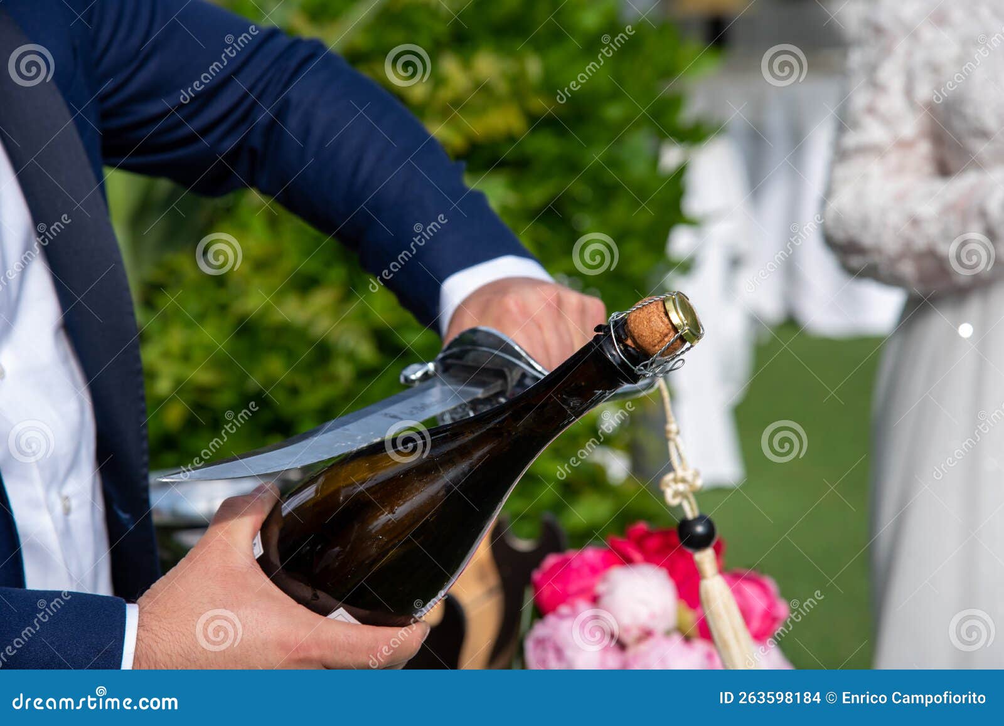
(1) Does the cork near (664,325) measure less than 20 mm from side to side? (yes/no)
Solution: No
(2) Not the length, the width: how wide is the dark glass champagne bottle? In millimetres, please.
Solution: 77 mm
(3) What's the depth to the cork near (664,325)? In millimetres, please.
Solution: 796 mm
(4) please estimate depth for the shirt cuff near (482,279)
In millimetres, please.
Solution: 1045 mm
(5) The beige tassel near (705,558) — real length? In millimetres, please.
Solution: 191 mm
